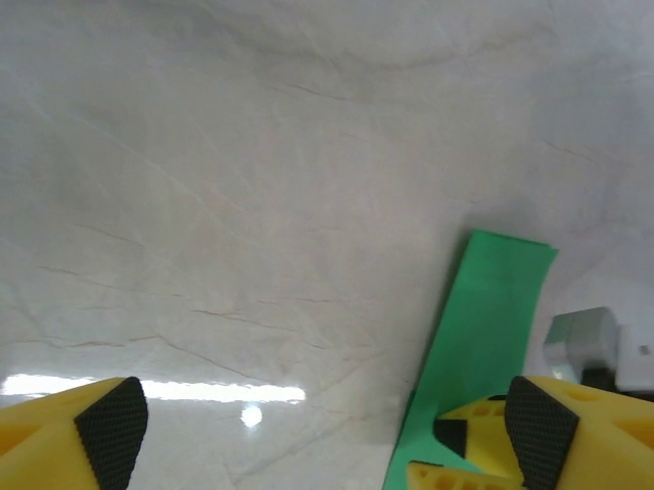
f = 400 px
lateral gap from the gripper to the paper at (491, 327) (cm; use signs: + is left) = -10.6
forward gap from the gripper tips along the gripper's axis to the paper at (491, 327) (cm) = 13.5
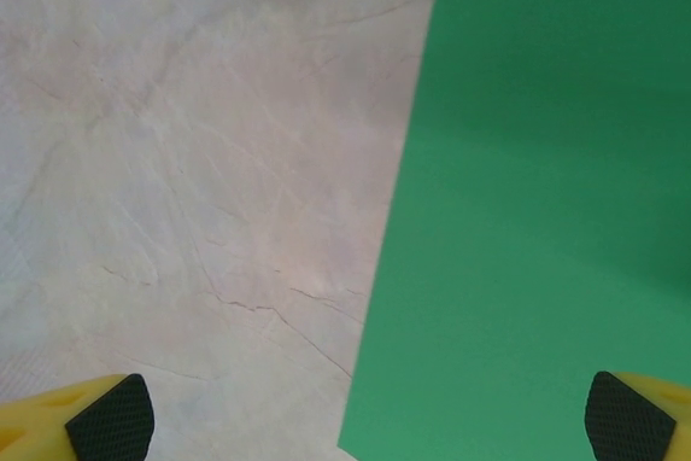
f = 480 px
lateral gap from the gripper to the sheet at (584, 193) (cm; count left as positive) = -5.5
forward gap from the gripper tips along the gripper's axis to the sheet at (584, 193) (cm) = 4.3
